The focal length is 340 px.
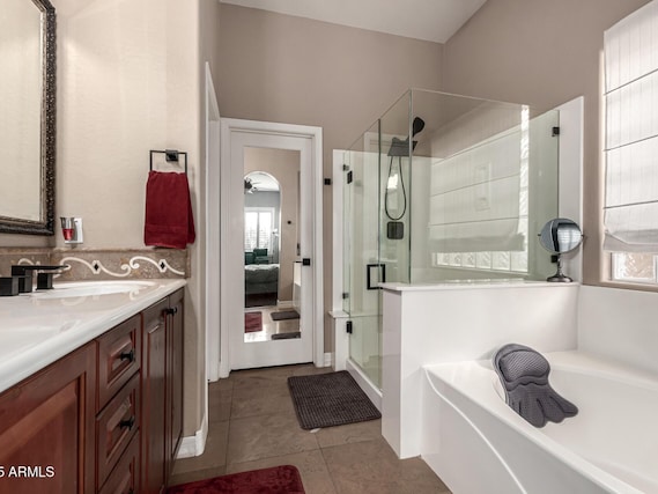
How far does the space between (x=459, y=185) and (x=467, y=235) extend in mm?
309

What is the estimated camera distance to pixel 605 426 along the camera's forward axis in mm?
1448

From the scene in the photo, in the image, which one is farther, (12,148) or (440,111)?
(440,111)

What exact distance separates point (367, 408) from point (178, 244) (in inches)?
61.7

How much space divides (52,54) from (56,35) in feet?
0.38

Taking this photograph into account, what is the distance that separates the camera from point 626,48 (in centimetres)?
166

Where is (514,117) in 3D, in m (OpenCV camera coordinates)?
(1.17, -0.82, 2.11)

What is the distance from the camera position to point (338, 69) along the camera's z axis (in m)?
3.11

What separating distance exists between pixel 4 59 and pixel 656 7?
277cm

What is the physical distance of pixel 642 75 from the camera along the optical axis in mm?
1587

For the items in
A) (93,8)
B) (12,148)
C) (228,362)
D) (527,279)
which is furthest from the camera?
(228,362)

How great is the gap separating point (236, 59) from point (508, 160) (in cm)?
231

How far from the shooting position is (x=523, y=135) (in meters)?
2.10

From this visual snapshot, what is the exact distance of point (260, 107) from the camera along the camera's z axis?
2.95 metres

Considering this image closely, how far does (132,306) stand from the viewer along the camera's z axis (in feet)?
2.97

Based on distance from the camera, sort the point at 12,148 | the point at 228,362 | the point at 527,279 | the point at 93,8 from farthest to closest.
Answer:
the point at 228,362 → the point at 527,279 → the point at 93,8 → the point at 12,148

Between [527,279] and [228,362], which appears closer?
[527,279]

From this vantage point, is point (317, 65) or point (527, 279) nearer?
point (527, 279)

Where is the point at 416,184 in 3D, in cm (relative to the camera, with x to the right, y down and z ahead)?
(52, -37, 200)

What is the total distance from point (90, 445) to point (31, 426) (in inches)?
10.4

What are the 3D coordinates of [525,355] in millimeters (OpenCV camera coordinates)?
(935, 516, 1581)

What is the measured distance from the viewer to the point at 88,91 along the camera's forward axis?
1685mm

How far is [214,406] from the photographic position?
2.34 m
